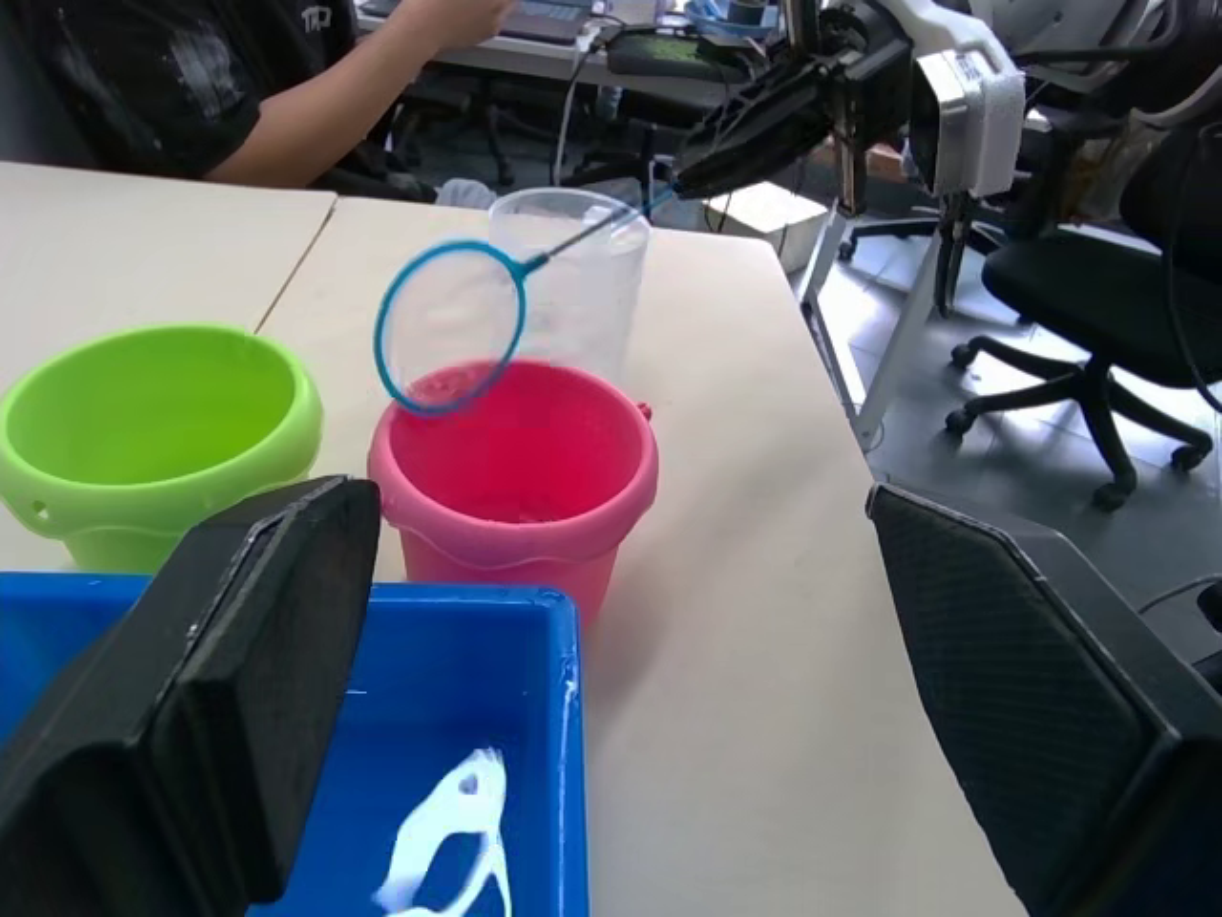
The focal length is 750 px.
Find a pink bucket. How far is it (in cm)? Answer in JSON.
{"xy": [520, 488], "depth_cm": 36.4}
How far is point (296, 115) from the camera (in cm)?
81.0
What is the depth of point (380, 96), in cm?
82.9
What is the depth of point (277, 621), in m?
0.06
